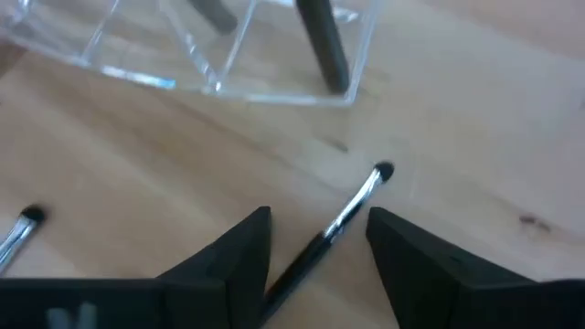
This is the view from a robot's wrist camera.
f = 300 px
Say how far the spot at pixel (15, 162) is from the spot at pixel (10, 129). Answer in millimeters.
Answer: about 16 mm
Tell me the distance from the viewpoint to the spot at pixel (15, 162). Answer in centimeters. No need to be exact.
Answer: about 12 cm
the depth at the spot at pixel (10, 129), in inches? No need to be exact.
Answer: about 5 in
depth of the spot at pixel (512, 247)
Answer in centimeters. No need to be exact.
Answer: about 9 cm
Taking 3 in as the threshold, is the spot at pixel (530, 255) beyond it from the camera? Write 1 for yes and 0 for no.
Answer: 1
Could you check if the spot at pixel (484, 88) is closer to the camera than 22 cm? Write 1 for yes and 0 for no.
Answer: 1
